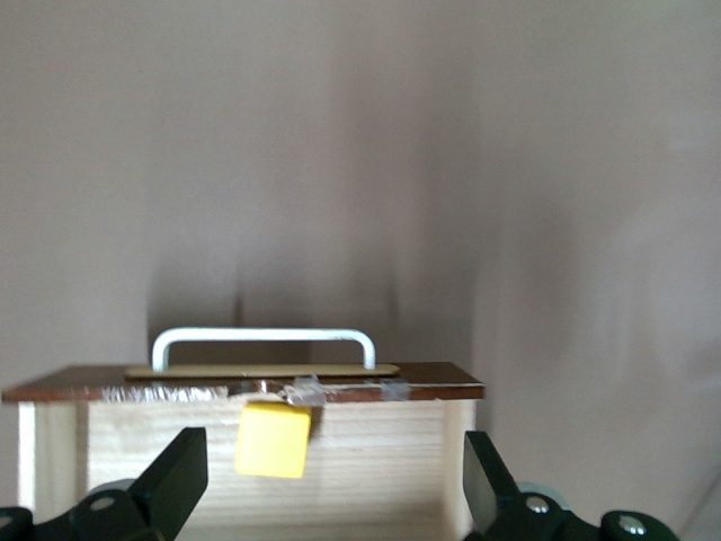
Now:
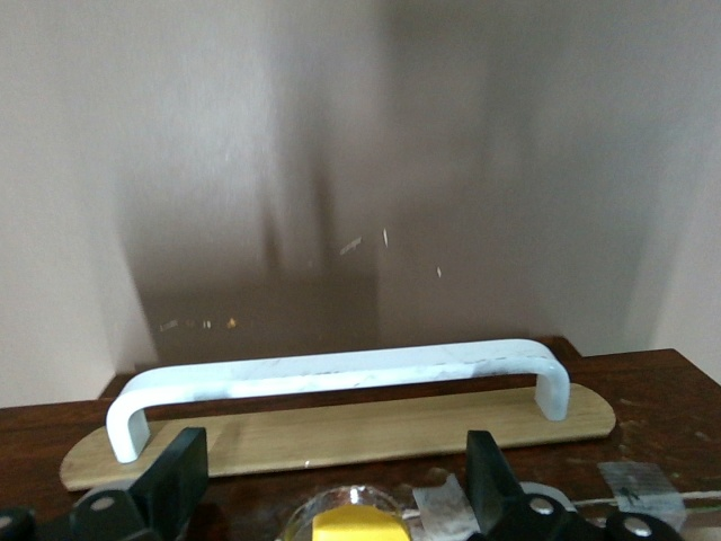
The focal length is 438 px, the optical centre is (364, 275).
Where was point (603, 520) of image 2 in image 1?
on the gripper
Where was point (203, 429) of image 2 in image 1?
on the gripper
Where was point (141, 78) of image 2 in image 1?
[184, 274]
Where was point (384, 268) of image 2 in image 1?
hidden
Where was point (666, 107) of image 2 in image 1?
[467, 308]
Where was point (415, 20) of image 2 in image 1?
[329, 258]
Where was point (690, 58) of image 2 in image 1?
[474, 285]
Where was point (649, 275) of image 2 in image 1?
[476, 408]
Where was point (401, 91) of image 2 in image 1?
[321, 291]
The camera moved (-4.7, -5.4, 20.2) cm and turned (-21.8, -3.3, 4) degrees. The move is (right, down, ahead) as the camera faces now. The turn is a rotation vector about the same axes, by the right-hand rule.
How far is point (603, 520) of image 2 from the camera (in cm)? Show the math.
In image 1: it moves with the camera, so can't triangulate
Depth ≈ 15.2 cm
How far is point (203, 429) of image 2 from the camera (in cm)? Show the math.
In image 1: it moves with the camera, so can't triangulate
Depth ≈ 14.9 cm
